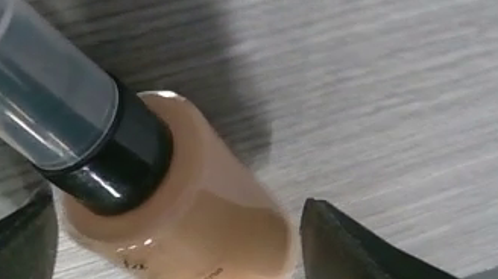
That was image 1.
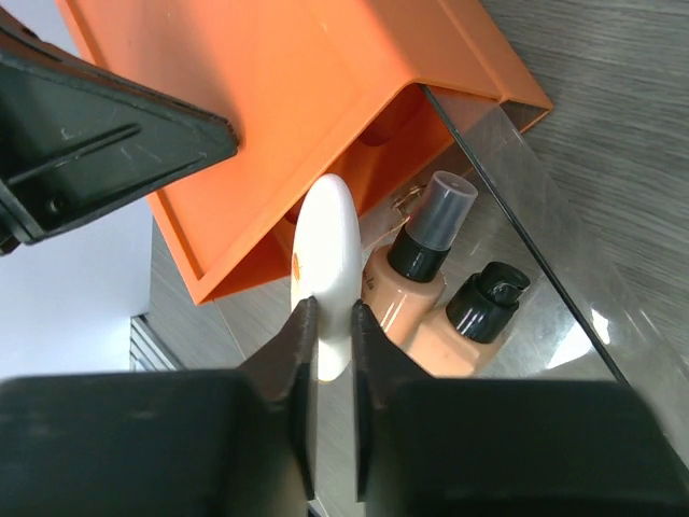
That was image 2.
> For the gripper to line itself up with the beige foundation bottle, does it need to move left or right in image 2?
right
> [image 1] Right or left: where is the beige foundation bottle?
left
